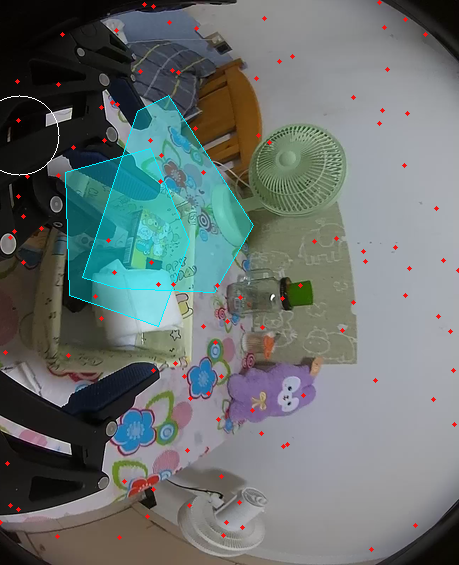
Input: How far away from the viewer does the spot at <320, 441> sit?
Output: 429 millimeters
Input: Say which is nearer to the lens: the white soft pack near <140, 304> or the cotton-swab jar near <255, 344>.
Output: the white soft pack
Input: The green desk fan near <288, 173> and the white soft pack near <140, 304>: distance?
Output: 341 millimeters
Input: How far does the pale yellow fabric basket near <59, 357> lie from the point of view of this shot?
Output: 121 millimeters
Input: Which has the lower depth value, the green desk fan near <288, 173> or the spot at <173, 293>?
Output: the spot at <173, 293>
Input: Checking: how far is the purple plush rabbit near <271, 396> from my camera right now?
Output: 419 millimeters
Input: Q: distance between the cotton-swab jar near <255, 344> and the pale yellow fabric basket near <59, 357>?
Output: 446 millimeters
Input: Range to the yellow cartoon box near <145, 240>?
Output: 240 millimeters
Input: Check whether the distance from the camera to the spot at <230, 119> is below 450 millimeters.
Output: no
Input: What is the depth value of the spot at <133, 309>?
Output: 197 millimeters
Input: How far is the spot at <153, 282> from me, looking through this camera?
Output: 224 millimeters
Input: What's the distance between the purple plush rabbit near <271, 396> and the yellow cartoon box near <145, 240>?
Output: 403 millimeters
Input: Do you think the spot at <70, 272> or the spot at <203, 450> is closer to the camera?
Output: the spot at <70, 272>
